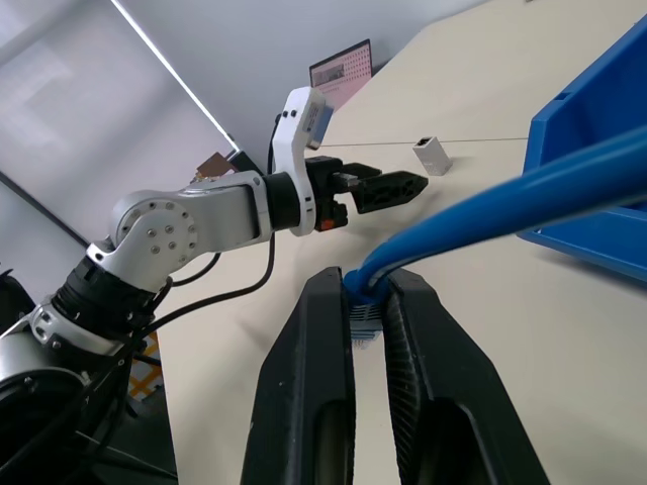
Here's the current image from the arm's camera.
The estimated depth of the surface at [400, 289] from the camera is 79 millimeters.
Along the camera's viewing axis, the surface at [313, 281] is 84 millimeters out.
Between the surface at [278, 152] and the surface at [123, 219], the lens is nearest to the surface at [123, 219].
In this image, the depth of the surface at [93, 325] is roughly 264 millimeters.
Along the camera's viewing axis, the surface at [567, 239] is 190 millimeters out.
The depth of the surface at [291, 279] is 398 millimeters.
